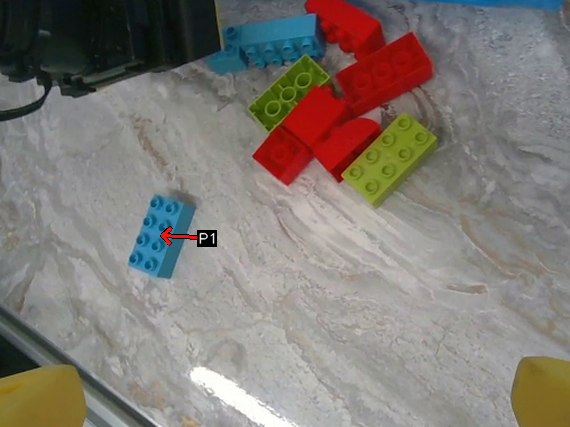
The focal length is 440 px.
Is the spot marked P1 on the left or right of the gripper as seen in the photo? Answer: Left.
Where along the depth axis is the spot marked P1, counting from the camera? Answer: 0.355 m.
